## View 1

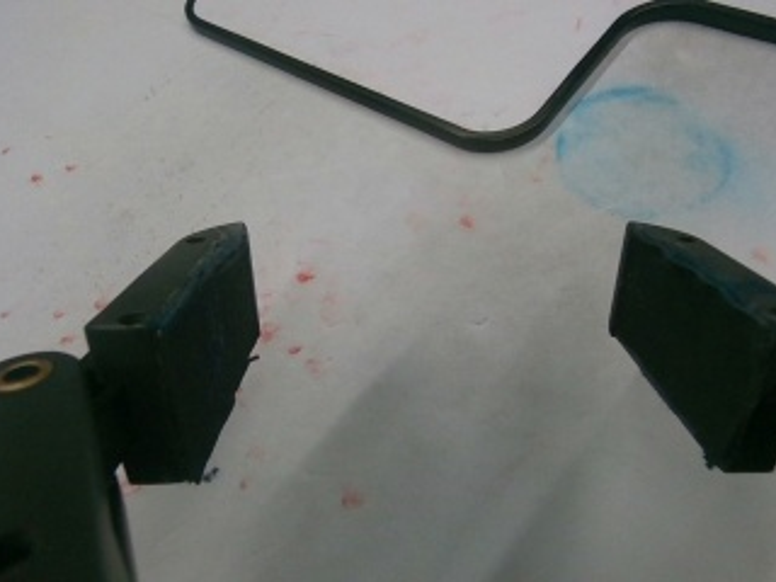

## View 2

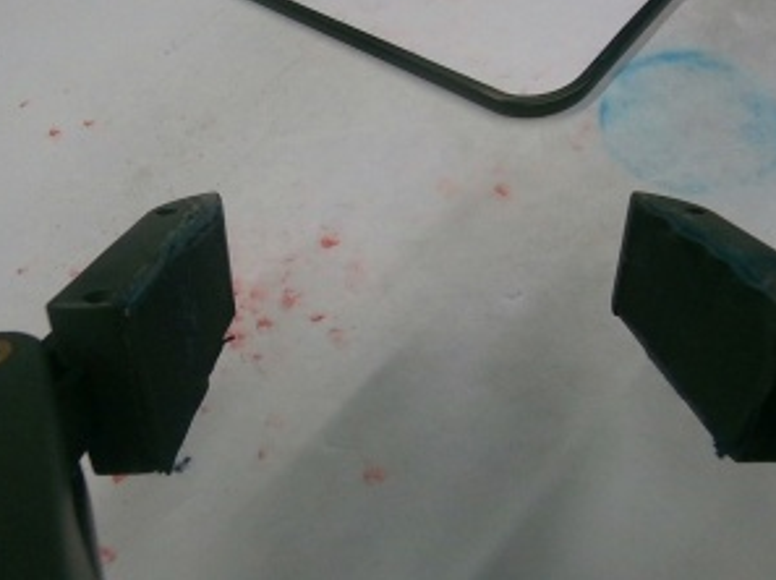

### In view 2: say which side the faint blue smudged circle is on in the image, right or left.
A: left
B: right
B: right

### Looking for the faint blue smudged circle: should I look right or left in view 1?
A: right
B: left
A: right

